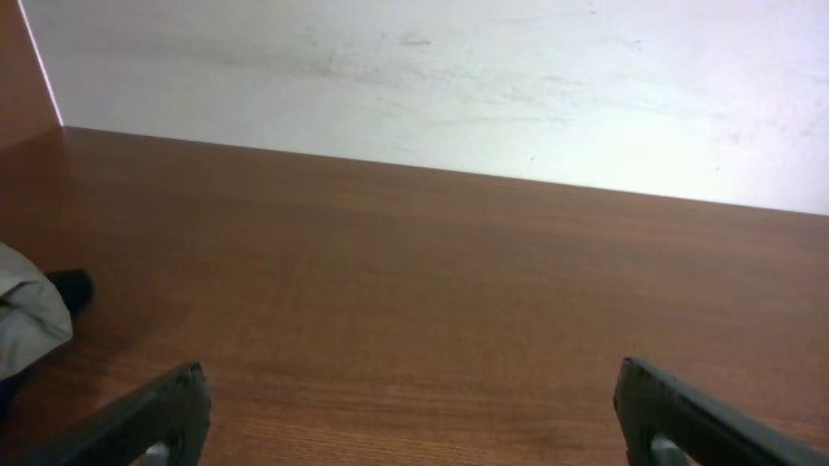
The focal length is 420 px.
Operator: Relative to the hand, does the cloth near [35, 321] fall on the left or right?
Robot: left
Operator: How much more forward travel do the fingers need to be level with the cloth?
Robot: about 13.2 cm
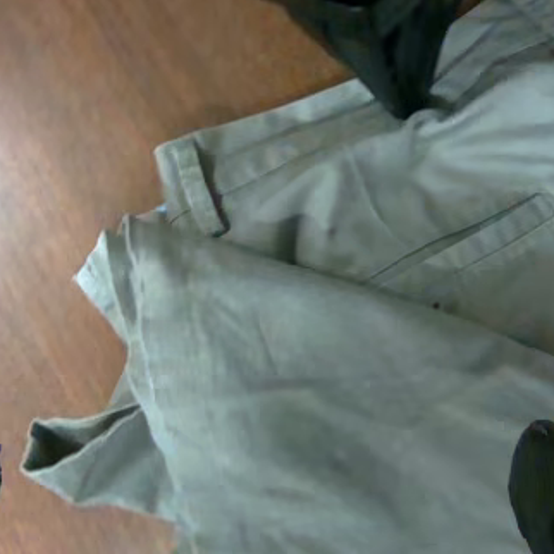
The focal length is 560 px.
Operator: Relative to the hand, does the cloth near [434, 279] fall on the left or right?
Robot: right
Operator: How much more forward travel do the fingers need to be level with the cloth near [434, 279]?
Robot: about 15.1 cm
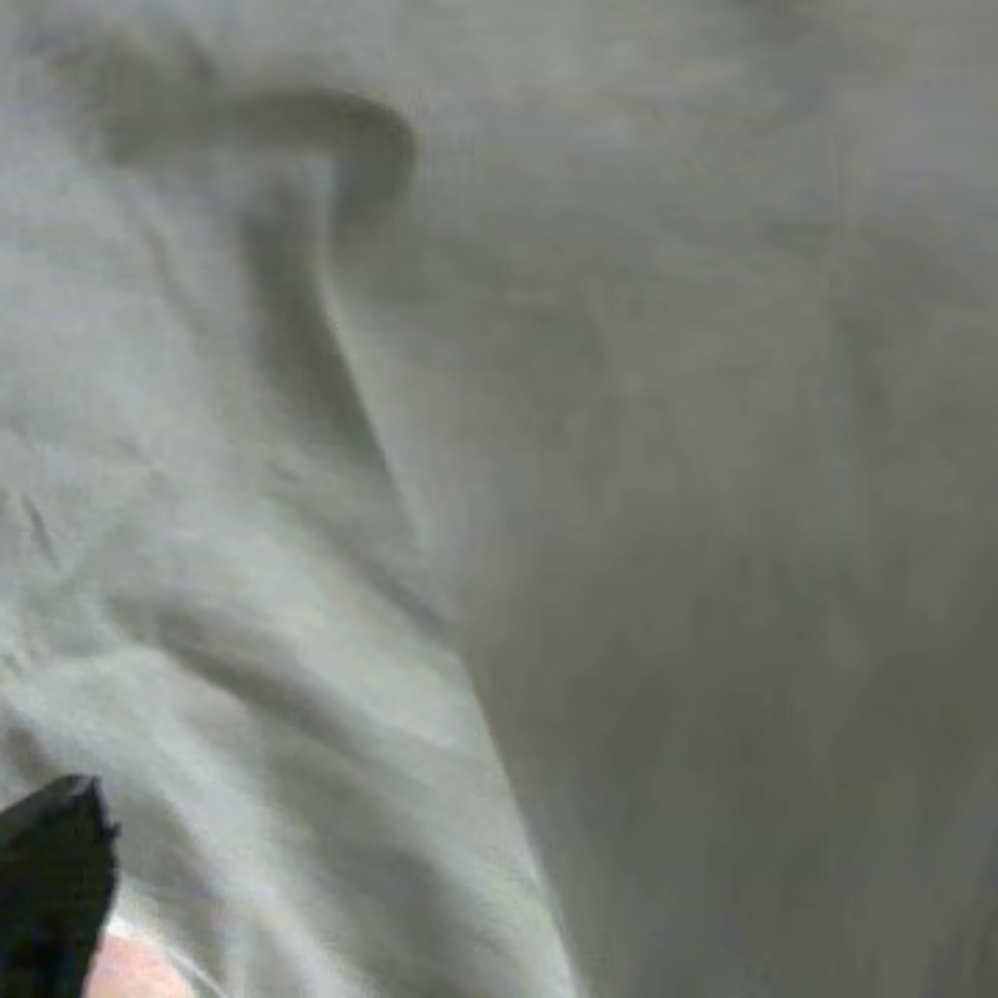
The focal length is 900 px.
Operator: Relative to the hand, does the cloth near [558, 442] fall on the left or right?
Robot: right
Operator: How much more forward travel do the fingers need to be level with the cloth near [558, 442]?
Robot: about 3.5 cm
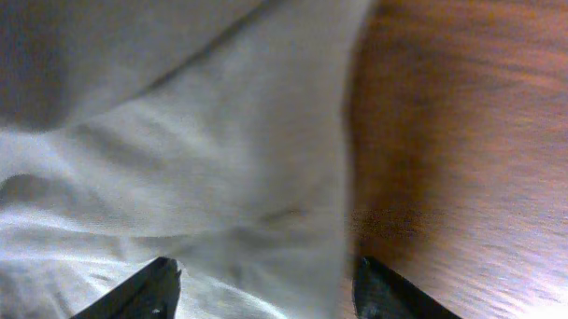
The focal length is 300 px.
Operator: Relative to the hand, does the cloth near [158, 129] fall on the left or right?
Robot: left
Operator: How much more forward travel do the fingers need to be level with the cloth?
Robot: about 4.1 cm
